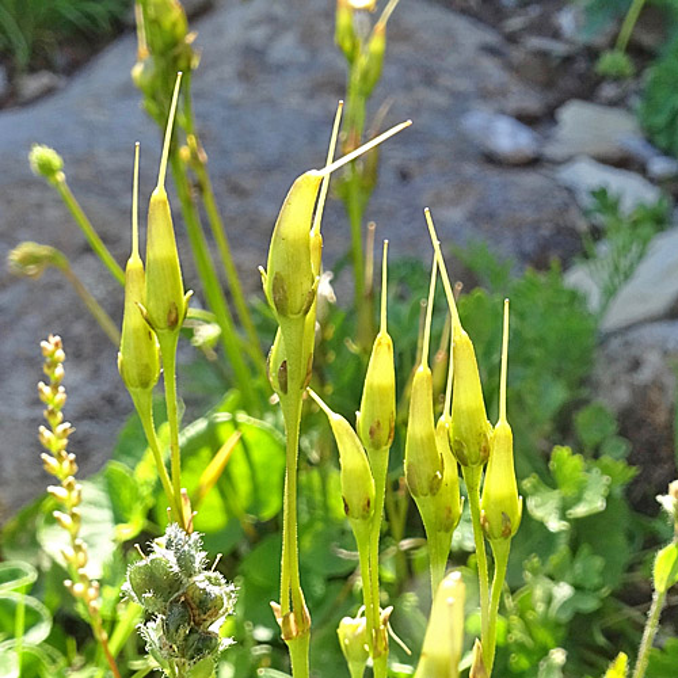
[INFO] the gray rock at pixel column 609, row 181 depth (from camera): 42.6cm
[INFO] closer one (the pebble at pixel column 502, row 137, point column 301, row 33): the pebble at pixel column 502, row 137
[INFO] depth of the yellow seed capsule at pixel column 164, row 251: 15.7cm
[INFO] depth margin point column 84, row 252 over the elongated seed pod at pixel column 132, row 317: 16.5cm
